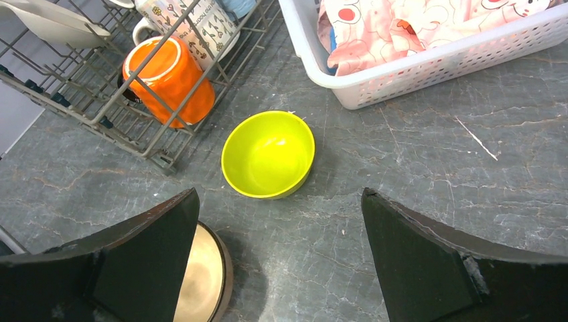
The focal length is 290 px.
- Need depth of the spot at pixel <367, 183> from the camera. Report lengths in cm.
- 34.3 centimeters
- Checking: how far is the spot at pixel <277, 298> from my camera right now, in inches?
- 12.3 inches
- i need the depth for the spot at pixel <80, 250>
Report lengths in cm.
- 7.3 centimeters
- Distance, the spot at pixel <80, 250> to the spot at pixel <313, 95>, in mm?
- 379 millimeters
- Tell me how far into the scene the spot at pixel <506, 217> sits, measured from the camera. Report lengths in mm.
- 290 millimeters
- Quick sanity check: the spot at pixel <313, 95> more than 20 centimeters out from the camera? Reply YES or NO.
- YES
